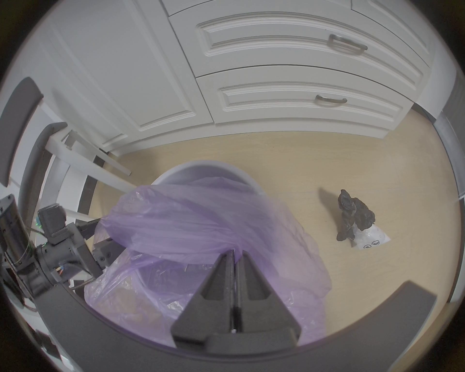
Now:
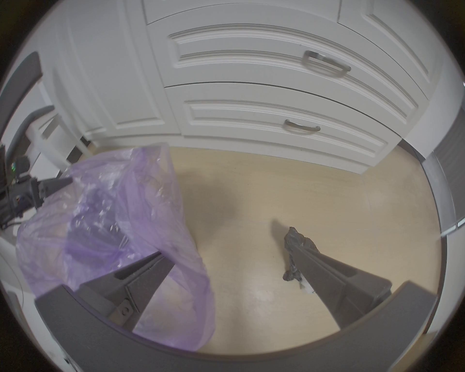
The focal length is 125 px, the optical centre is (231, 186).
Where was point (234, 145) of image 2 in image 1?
[267, 125]
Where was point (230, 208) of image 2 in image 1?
[279, 184]
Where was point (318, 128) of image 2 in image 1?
[345, 100]
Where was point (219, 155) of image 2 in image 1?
[253, 137]
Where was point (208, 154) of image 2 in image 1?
[242, 138]
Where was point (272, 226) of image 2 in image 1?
[319, 194]
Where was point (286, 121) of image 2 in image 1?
[317, 96]
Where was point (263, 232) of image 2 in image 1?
[313, 201]
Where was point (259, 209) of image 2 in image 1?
[305, 180]
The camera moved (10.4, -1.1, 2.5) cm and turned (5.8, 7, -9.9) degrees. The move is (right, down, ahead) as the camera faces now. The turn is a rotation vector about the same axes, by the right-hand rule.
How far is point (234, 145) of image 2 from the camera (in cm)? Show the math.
Same point in image 1: (267, 125)
Lens distortion: too large to triangulate
Estimated depth ≈ 45.6 cm
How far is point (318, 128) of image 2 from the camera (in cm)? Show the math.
Same point in image 1: (345, 100)
Lens distortion: too large to triangulate
Estimated depth ≈ 30.0 cm
